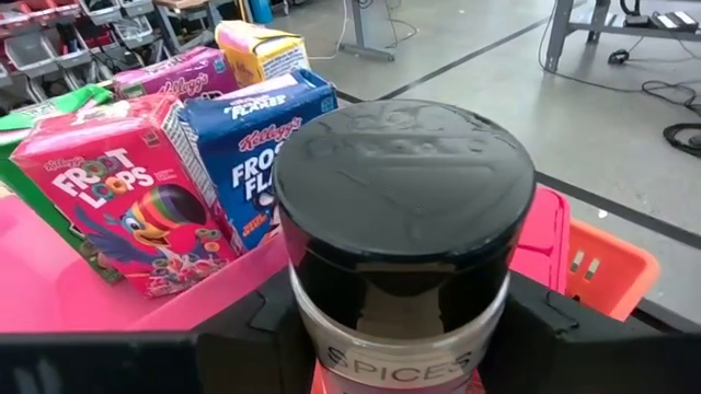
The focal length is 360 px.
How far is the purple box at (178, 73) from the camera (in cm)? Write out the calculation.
True size ≈ 7.7 cm
Edges: (112, 82), (231, 67)
Size in the image = √((231 − 112)² + (82 − 67)²) = 120 px
Distance from the camera = focal length × true size ÷ size in the image = 360 × 7.7 ÷ 120 = 23.1 cm
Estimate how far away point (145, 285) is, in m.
0.236
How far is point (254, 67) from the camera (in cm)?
24.1
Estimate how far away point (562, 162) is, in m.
1.545
